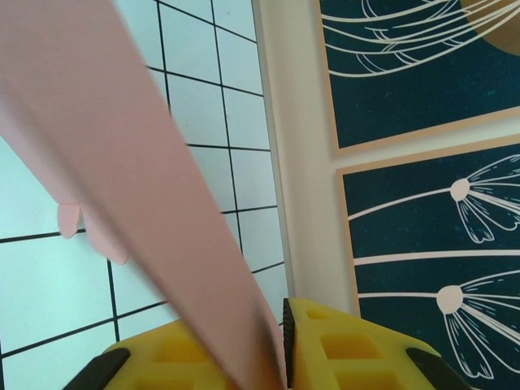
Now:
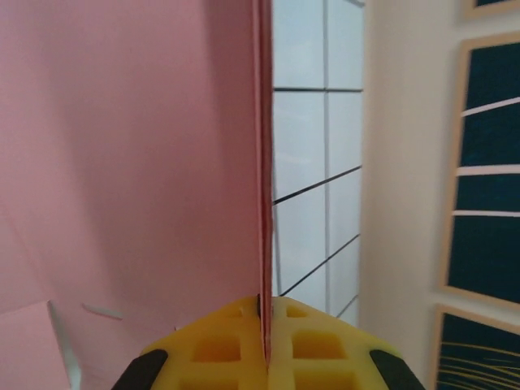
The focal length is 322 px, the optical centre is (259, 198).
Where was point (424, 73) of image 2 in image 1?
[319, 191]
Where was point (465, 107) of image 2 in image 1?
[348, 214]
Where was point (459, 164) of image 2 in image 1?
[353, 256]
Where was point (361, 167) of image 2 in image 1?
[284, 262]
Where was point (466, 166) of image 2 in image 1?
[358, 257]
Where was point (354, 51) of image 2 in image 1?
[264, 180]
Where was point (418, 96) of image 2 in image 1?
[318, 207]
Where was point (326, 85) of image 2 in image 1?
[237, 207]
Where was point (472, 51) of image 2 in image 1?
[343, 175]
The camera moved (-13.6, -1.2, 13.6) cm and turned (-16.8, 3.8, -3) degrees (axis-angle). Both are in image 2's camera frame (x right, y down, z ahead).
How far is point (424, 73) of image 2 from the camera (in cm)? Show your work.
In image 1: (319, 191)
Lens distortion: small
With the camera's turn undone = (319, 191) rotated by (16.8, -3.8, 3) degrees = (302, 97)
Shift in x = 302 - 424 = -122 px
Pixels from centre = 302 - 259 = 43 px
Depth = (focal length * move right - pixels from centre * move ahead) / shift = (322 * (-13.6) - 43 * 13.6) / (-122) = (-4379.2 - 584.8) / (-122) = -4964 / (-122) = 40.7 cm
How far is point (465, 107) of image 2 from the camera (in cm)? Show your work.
In image 1: (348, 214)
Lens distortion: small
With the camera's turn undone = (348, 214) rotated by (16.8, -3.8, 3) degrees = (329, 123)
Shift in x = 329 - 465 = -136 px
Pixels from centre = 329 - 259 = 70 px
Depth = (focal length * move right - pixels from centre * move ahead) / shift = (322 * (-13.6) - 70 * 13.6) / (-136) = (-4379.2 - 952) / (-136) = -5331.2 / (-136) = 39.2 cm
